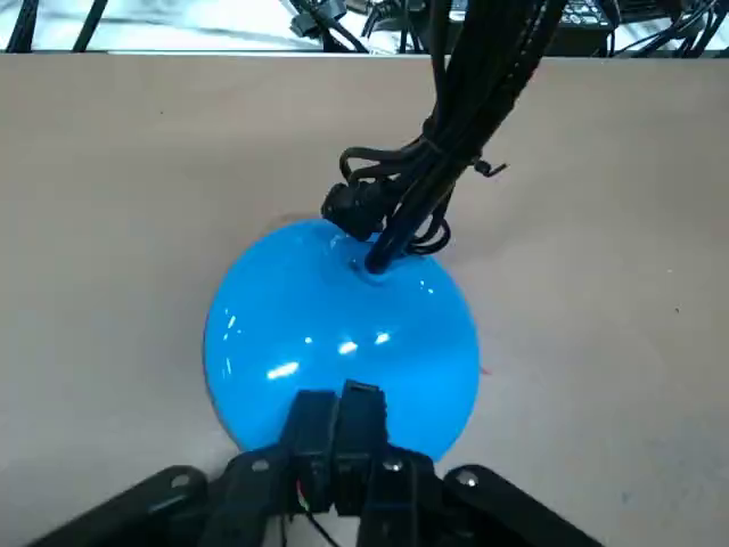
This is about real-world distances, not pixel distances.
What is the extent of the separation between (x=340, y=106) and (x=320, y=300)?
14.3cm

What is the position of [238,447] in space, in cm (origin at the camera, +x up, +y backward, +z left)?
(-7.4, -19.3, 5.7)

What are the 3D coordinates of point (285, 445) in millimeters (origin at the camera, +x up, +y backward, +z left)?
(-43, -114, 21)

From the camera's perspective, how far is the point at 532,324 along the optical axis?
0.27m

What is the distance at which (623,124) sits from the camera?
1.256 feet

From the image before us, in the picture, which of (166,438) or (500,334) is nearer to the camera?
(166,438)

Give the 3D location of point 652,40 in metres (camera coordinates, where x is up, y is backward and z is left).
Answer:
(0.254, -0.466, -0.303)

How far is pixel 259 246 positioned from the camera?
0.22m

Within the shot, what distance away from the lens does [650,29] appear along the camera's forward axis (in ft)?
1.58

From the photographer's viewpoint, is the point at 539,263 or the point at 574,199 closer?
the point at 539,263

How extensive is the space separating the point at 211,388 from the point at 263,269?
0.06 m

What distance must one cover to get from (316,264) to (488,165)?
11.0 centimetres

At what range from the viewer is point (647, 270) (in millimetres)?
317

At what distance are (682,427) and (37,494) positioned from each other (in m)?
0.34

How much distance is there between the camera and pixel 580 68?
0.40 metres

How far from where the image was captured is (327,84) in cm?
29.6

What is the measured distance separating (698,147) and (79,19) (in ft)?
1.65

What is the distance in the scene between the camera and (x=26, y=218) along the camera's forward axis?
0.21 metres

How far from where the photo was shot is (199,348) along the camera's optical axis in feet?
0.67

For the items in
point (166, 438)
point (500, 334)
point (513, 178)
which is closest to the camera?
point (166, 438)

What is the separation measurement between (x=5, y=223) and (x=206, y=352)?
0.365ft

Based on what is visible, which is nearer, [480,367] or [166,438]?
[166,438]

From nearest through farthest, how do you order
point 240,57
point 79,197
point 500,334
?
point 79,197, point 500,334, point 240,57
